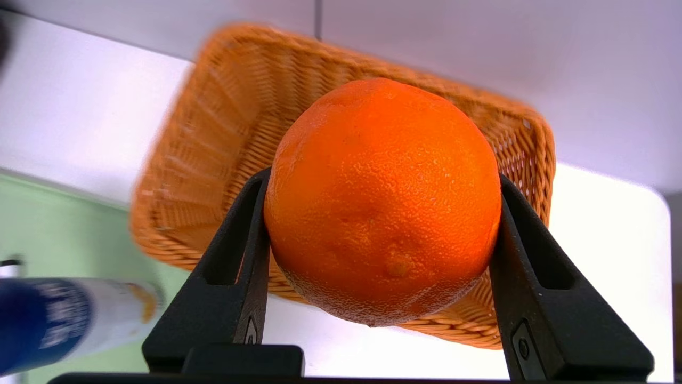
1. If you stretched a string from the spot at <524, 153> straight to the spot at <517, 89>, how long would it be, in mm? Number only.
54
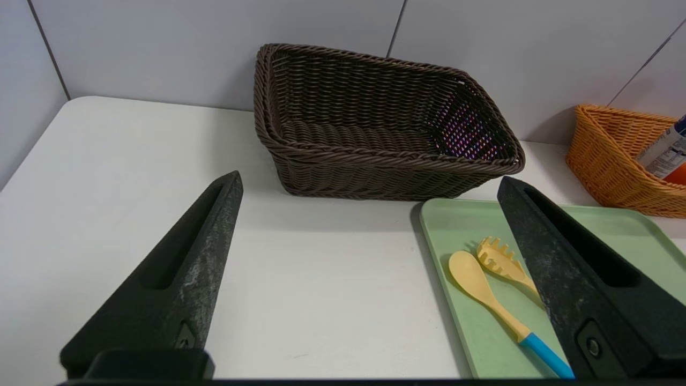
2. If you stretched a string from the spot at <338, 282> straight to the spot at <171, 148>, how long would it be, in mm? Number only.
258
